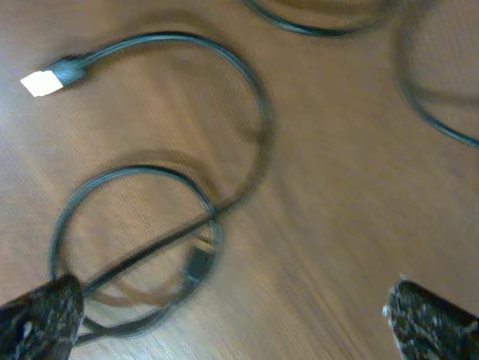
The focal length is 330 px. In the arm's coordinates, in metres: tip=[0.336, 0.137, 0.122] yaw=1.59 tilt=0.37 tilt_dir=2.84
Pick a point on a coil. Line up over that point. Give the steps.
Coil: pixel (133, 240)
Where the gripper would land: (219, 207)
Gap right in the picture ≈ -0.060 m
Gap up in the picture ≈ -0.023 m
Picture right, in the arm's axes = (cos(yaw), sin(yaw)) = (cos(1.59), sin(1.59)) = (-0.019, 1.000)
Picture up, in the arm's axes = (-sin(yaw), cos(yaw)) = (-1.000, -0.019)
Move = gap right × picture right + gap up × picture up = -0.060 × (-0.019, 1.000) + (-0.023) × (-1.000, -0.019) = (0.024, -0.060) m
New position = tip + move = (0.336, 0.137) + (0.024, -0.060) = (0.360, 0.077) m
Length of the move = √(0.024² + (-0.060)²) = 0.065 m
Already lined up (within 0.02 m)? 0.065 ≥ 0.02, so no
